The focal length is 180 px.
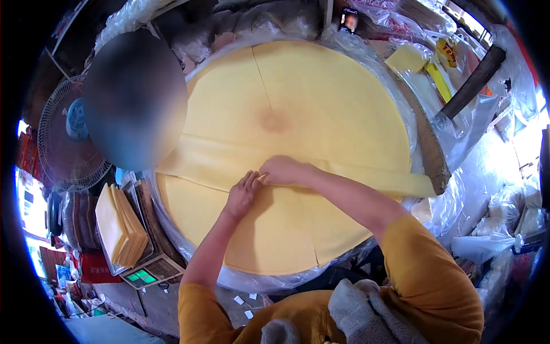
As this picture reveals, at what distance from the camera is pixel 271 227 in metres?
0.44

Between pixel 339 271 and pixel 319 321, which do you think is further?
pixel 339 271

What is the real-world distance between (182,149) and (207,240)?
317 millimetres

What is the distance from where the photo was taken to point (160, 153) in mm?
488

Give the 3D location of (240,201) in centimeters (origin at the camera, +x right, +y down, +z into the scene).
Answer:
(-10.5, 7.8, 39.8)

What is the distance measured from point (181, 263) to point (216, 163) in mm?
317

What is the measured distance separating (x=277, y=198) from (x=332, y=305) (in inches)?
12.39

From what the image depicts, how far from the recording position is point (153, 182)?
0.45 m

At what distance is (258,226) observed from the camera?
0.44 meters

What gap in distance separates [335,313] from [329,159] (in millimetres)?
393

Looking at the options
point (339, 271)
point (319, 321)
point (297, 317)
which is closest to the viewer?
point (319, 321)

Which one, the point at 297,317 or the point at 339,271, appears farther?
the point at 339,271

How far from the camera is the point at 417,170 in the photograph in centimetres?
44.2

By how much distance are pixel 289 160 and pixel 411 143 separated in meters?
0.41

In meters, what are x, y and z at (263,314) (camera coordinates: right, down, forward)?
(-0.045, 0.291, 0.260)

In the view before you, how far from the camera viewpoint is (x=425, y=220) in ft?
2.00

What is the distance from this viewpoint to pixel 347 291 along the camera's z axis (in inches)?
7.58

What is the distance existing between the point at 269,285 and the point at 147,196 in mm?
428

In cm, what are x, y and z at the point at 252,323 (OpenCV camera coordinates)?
(-6.1, 28.1, 22.3)

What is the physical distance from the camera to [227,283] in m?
0.37

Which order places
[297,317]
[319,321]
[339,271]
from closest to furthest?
[319,321], [297,317], [339,271]

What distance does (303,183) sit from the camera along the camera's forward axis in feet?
1.19
